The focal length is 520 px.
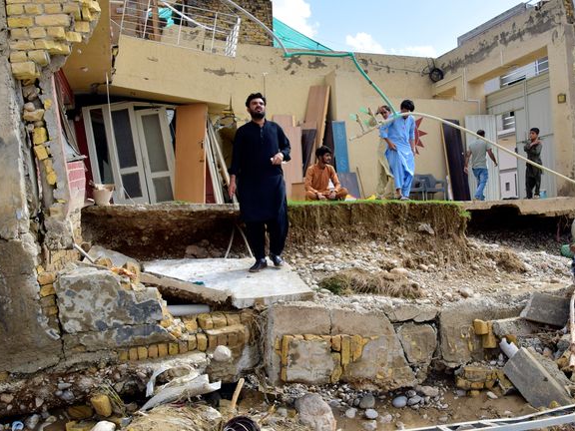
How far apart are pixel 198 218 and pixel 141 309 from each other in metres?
1.92

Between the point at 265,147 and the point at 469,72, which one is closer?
the point at 265,147

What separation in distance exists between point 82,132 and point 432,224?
18.2ft

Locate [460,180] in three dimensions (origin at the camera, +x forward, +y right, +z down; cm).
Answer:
(1085, 370, -76)

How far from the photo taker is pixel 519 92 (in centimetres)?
1045

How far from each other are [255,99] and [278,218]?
1059 mm

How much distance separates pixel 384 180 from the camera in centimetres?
774

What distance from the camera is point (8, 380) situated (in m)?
3.58

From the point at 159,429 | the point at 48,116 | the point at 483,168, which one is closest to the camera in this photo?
the point at 159,429

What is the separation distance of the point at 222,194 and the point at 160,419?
619cm

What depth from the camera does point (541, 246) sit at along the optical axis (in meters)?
7.73

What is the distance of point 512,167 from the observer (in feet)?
37.9

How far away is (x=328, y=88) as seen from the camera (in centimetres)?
1041

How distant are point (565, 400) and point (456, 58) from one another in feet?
31.7

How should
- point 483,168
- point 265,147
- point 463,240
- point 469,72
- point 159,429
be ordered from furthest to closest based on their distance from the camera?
point 469,72 → point 483,168 → point 463,240 → point 265,147 → point 159,429

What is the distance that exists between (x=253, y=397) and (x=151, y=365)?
2.58 feet

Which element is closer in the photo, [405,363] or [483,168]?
[405,363]

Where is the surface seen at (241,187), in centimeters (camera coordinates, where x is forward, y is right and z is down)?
(462, -40, -25)

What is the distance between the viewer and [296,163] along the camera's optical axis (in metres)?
9.63

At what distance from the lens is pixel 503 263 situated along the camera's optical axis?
21.0 ft

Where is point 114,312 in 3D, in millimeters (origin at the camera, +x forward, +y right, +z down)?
(3633, -1176, 664)

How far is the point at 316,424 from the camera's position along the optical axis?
358 centimetres

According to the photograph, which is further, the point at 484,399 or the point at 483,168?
the point at 483,168
